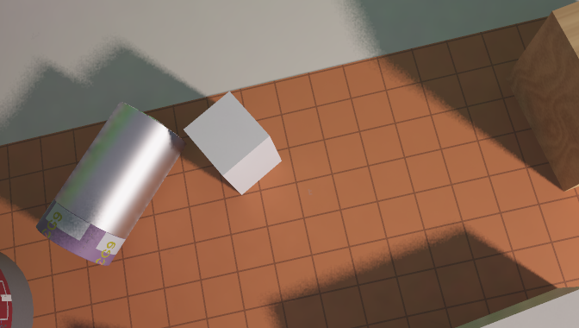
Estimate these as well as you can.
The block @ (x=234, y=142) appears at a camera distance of 7.9 inches.
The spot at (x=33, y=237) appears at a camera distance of 9.4 inches.
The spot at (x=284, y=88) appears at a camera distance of 9.6 inches.
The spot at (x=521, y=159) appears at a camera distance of 8.8 inches.
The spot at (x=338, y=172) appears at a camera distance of 9.1 inches.
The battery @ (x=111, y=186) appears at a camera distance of 8.2 inches.
